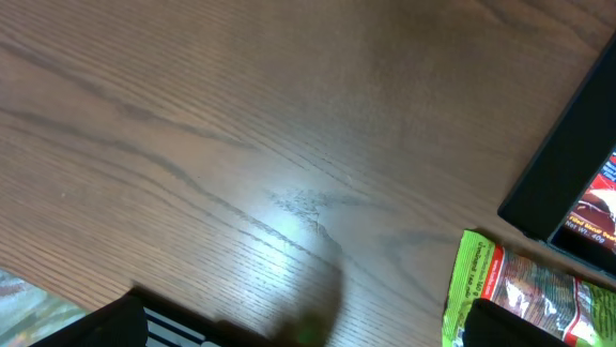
| the green packet forward offset from the jaw tips along the gripper's axis (centimeters) | 14.6 |
| shift to point the fingers at the green packet (centimeters; use signs: + is right and up) | 24.3, -14.8 |
